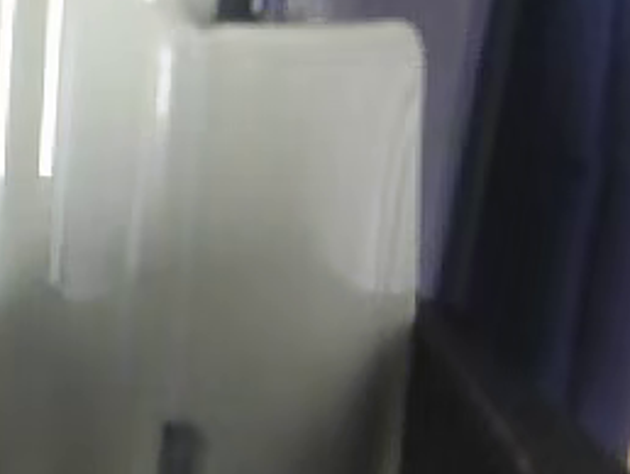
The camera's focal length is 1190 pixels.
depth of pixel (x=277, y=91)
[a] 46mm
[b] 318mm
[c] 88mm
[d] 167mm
c
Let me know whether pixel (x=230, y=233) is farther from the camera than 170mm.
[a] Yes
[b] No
b
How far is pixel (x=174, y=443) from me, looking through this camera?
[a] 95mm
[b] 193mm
a
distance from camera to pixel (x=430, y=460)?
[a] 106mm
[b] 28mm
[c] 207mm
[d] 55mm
a
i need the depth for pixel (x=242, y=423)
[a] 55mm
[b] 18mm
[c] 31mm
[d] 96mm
d
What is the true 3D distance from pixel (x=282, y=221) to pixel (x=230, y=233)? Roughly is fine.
4mm.
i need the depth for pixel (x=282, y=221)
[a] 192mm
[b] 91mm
b
